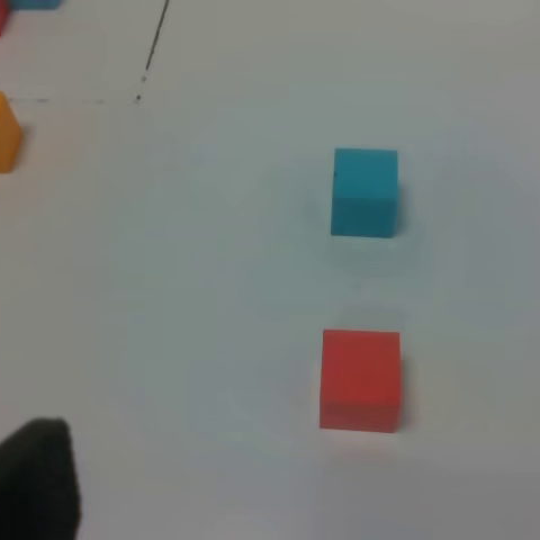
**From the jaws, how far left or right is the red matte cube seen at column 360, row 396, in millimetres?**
About 38 millimetres to the right, I think.

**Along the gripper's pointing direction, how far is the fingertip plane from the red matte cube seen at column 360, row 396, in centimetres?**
Around 19.0 centimetres forward.

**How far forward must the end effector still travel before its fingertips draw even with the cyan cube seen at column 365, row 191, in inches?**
Estimated 11.8 inches.

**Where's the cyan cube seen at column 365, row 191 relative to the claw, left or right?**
Right, judging by the image.

